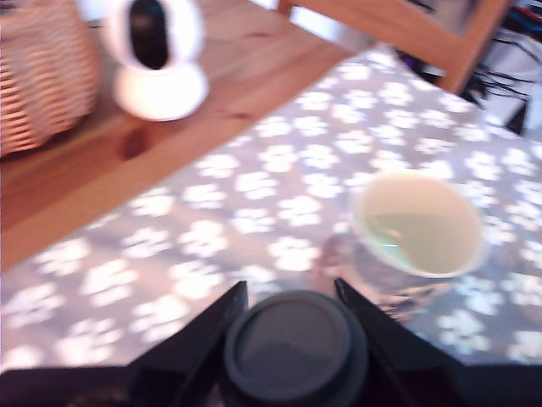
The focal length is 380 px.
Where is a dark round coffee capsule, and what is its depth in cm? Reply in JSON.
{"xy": [294, 345], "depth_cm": 8.4}
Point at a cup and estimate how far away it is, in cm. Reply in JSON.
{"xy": [418, 223], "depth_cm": 28.5}
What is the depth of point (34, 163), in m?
0.340
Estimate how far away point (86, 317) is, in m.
0.257
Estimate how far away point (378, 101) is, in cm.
44.1
